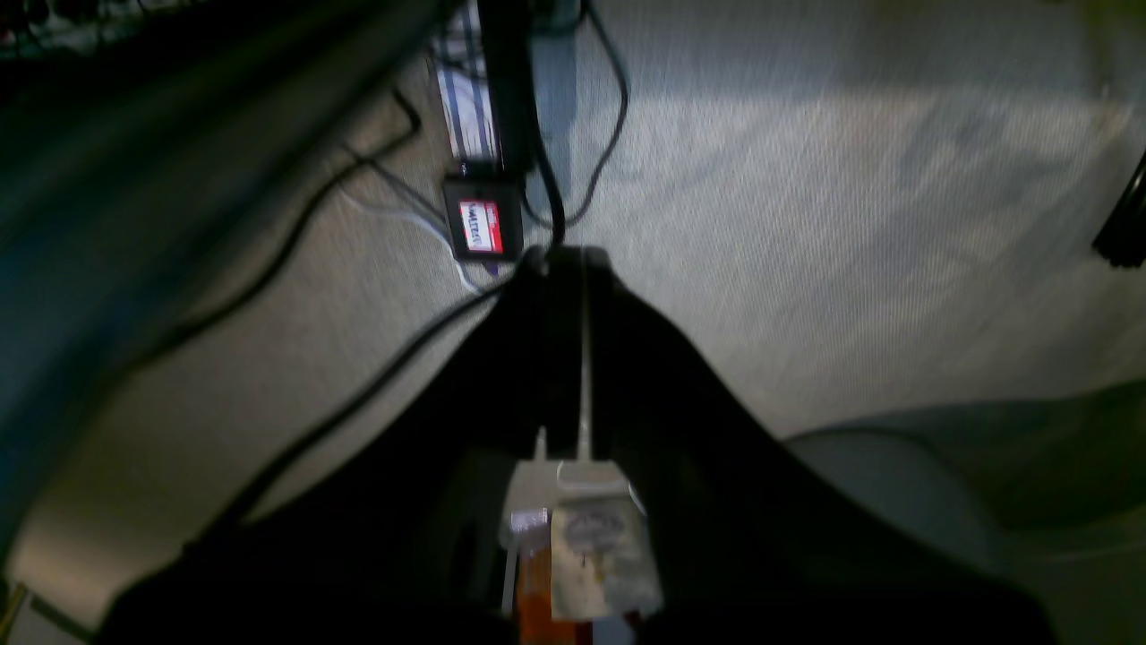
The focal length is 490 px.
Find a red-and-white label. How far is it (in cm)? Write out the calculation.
Position in the image: (479, 211)
Edges: (477, 200), (485, 251)
Span in the image = √((485 - 477)² + (251 - 200)²) = 52 px
Real span ≈ 6.7 cm
Distance from the camera = focal length × real span / span in the image = 490 × 6.7 / 52 = 63.1 cm
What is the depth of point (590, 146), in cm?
60.4
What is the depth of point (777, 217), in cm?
66.4
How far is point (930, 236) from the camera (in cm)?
68.1
